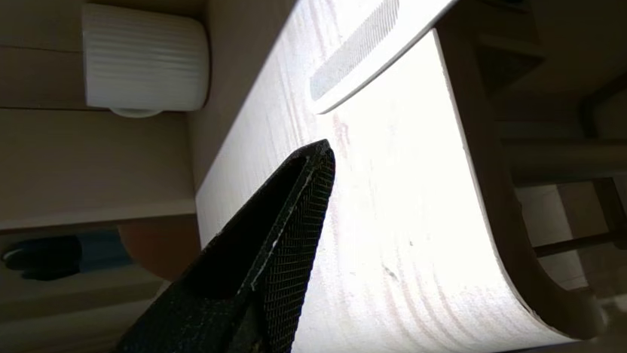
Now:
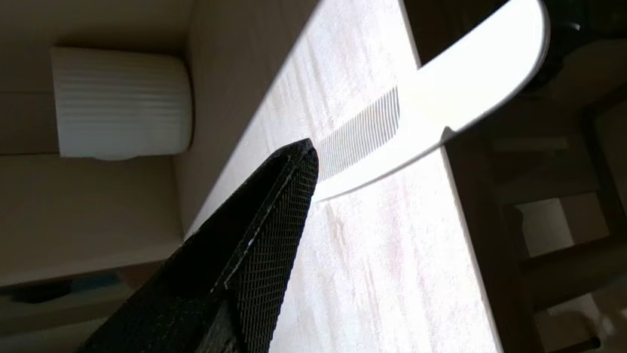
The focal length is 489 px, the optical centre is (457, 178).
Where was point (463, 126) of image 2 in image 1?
[450, 2]
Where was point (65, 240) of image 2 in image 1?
[86, 190]
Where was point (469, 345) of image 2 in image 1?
[453, 193]
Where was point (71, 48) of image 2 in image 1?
[101, 5]
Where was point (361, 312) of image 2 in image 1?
[362, 199]
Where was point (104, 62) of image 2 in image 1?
[130, 18]
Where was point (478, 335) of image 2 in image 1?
[461, 181]
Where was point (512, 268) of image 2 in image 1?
[491, 131]
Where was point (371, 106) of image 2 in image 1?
[375, 10]
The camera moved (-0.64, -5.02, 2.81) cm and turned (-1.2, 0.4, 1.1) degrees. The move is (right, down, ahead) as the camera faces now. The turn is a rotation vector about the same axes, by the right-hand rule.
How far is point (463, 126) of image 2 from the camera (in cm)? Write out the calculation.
Same point in image 1: (450, 2)
Lens distortion: small
With the camera's turn undone = (450, 2) rotated by (1.2, -0.4, -1.1) degrees = (443, -9)
Parallax in y = -9 - 126 = -135 px
Pixels from centre = -9 - 178 = -187 px
Depth = (focal length · move down - pixels from centre · move ahead) / parallax = (489 · (-5.02) - (-187) · 2.81) / (-135) = (-2454.78 - (-525.47)) / (-135) = -1929.31 / (-135) = 14.3 cm
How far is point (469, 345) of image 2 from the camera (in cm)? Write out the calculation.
Same point in image 1: (453, 193)
Lens distortion: small
With the camera's turn undone = (453, 193) rotated by (1.2, -0.4, -1.1) degrees = (450, 183)
Parallax in y = 183 - 345 = -162 px
Pixels from centre = 183 - 178 = 5 px
Depth = (focal length · move down - pixels from centre · move ahead) / parallax = (489 · (-5.02) - 5 · 2.81) / (-162) = (-2454.78 - 14.05) / (-162) = -2468.83 / (-162) = 15.2 cm
